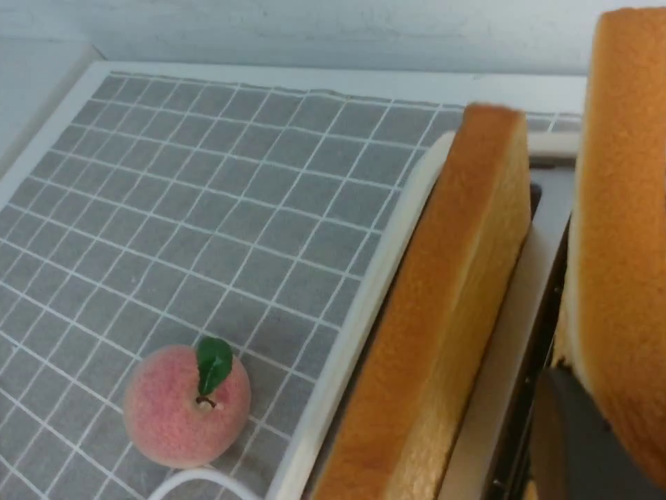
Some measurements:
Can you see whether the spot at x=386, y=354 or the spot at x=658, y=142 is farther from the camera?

The spot at x=386, y=354.

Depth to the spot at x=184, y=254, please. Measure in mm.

565mm.

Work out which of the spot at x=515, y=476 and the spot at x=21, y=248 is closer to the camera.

The spot at x=515, y=476.

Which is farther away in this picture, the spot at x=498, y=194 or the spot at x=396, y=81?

The spot at x=396, y=81.

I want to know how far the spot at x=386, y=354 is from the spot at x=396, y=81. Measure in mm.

447mm.

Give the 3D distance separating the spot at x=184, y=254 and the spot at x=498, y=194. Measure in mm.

437mm.

